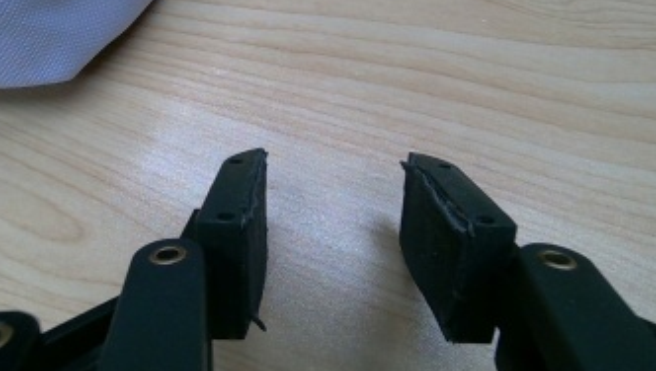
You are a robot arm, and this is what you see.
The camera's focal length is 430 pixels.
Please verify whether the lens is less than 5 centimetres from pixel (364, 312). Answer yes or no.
No
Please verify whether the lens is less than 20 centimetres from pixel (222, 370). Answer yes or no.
Yes
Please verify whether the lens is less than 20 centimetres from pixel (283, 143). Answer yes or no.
Yes
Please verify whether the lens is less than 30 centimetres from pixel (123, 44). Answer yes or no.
Yes
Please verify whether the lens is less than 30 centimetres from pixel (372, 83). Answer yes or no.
Yes
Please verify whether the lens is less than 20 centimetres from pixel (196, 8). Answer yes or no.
Yes
